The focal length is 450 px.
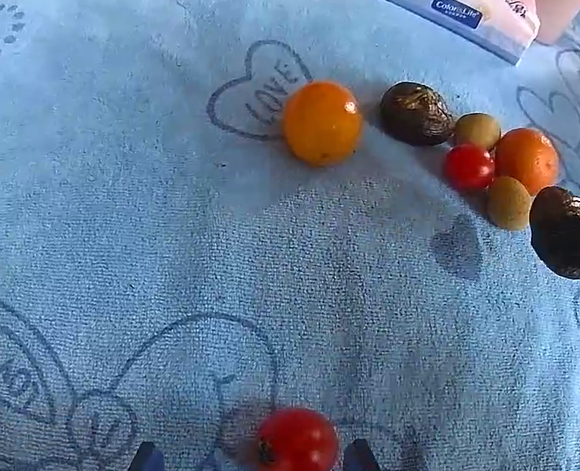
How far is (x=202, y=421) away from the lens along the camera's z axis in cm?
14.6

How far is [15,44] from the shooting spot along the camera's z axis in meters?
0.22

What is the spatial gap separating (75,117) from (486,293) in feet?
0.72

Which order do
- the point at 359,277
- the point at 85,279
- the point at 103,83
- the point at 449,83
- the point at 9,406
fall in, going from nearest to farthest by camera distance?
the point at 9,406 < the point at 85,279 < the point at 359,277 < the point at 103,83 < the point at 449,83

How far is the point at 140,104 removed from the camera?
213mm

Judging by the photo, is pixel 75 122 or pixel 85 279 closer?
pixel 85 279

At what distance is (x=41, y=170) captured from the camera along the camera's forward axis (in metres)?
0.18

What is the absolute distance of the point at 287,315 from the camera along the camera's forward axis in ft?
0.57

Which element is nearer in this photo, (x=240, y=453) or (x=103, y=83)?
(x=240, y=453)

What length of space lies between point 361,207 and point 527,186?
10.3 centimetres

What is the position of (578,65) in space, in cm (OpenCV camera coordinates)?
(28.7, -18.8, 35.9)

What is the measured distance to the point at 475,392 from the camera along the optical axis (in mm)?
175

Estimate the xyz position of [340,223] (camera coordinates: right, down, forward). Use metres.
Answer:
(0.023, -0.006, 0.201)

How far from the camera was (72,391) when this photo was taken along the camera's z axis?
0.14 metres

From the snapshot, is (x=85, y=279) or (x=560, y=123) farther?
(x=560, y=123)

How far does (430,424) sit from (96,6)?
0.30 m

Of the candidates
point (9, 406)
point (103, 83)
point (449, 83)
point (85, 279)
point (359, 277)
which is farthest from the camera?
point (449, 83)

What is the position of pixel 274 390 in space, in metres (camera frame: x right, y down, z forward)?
(-0.005, 0.058, 0.159)

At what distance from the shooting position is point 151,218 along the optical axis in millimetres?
183

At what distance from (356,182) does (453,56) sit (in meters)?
0.16

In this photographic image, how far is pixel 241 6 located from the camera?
0.877 ft

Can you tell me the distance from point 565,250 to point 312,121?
0.385ft

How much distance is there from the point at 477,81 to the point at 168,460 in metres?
0.29
